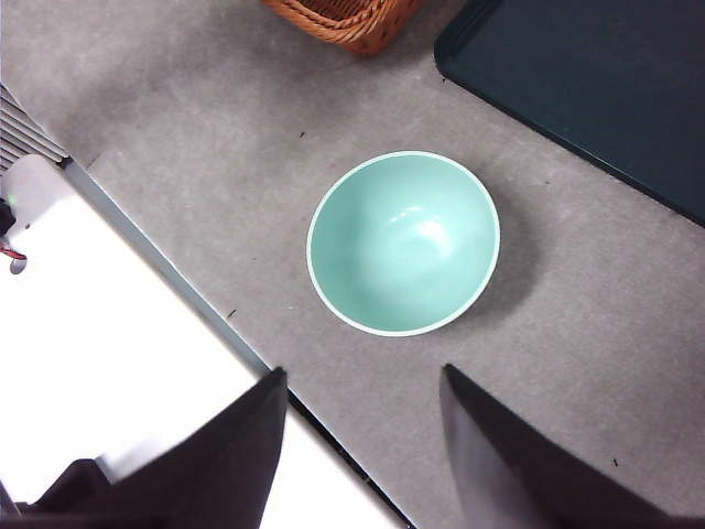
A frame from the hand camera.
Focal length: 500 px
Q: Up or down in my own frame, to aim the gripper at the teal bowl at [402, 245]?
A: Down
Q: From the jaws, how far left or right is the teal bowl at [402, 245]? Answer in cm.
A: 2.9 centimetres to the right
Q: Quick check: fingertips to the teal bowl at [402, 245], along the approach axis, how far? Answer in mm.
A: ~232 millimetres
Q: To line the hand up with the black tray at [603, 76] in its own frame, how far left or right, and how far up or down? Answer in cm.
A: 17.1 centimetres to the right, 6.7 centimetres up
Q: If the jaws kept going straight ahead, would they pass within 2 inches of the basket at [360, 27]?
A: No
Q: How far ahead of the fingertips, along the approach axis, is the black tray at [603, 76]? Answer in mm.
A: ~273 millimetres
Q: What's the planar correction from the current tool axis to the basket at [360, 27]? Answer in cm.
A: 0.1 centimetres to the left, 10.0 centimetres up
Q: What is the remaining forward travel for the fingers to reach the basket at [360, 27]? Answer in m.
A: ~0.288 metres
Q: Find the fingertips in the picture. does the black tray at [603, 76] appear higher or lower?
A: Higher
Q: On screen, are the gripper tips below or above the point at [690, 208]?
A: Below
